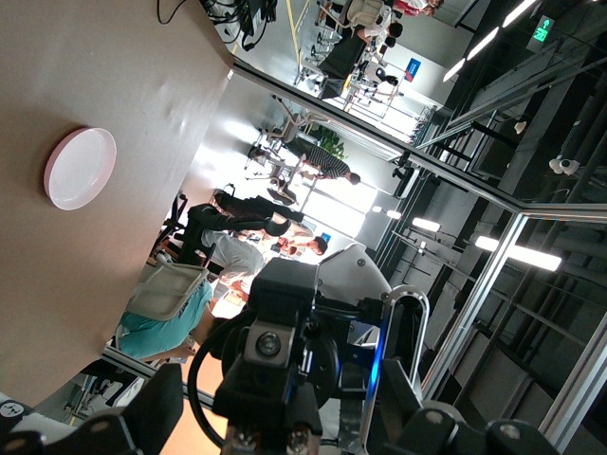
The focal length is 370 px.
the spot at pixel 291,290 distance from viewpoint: 0.17 m.
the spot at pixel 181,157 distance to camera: 1.20 m.
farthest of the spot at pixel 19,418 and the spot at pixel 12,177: The spot at pixel 19,418.
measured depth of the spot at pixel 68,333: 1.01 m.
